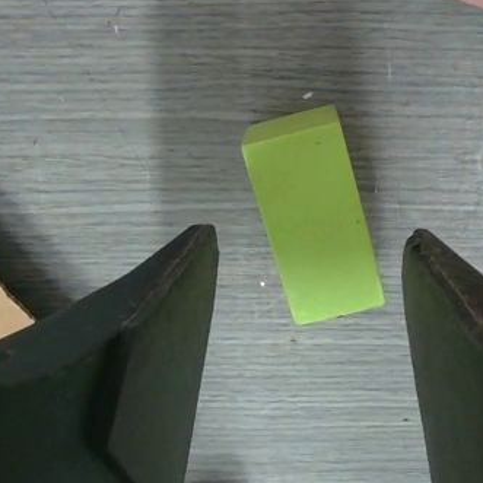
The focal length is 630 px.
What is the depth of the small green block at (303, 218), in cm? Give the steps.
Physical size ≈ 2.4 cm
Opposite edges: (265, 229), (361, 203)
Size in the image = √((361 - 265)² + (229 - 203)²) = 99 px
Distance from the camera = focal length · physical size / size in the image = 630 · 2.4 / 99 = 15.3 cm
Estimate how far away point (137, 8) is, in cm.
16.5
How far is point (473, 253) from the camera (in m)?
0.184
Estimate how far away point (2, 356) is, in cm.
7.4
